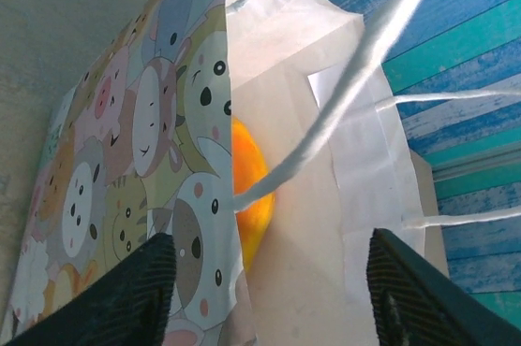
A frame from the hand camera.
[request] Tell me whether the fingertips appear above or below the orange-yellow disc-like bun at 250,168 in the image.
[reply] In the image, the fingertips are below the orange-yellow disc-like bun at 250,168.
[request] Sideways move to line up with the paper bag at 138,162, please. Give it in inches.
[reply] 2.3 inches to the left or so.
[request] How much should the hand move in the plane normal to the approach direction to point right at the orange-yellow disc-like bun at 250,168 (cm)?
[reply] It's 1.6 centimetres to the left and 8.0 centimetres down in the gripper's frame.
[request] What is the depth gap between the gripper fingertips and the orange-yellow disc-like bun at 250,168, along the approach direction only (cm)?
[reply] About 15.6 centimetres, forward only.
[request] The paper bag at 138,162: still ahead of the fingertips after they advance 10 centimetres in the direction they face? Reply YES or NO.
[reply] NO
